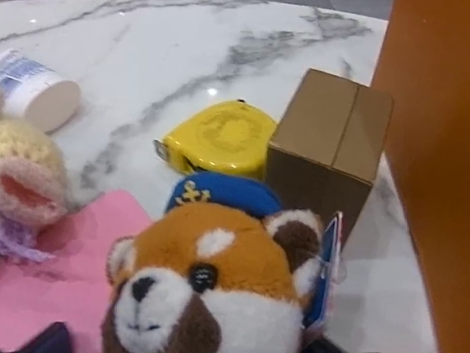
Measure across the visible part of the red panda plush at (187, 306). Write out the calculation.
Actual size ≈ 5.2 cm
Opposite edges: (111, 302), (302, 313)
Size in pixels = √((302 − 111)² + (313 − 302)²) = 191 px
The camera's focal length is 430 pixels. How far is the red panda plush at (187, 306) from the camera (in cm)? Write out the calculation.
Distance from the camera = focal length × actual size / size in pixels = 430 × 5.2 / 191 = 11.7 cm
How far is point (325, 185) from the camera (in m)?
0.157
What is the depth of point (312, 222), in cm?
12.4
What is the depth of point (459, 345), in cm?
14.6
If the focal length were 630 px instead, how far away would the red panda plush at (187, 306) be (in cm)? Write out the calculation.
Distance from the camera = focal length × actual size / size in pixels = 630 × 5.2 / 191 = 17.2 cm
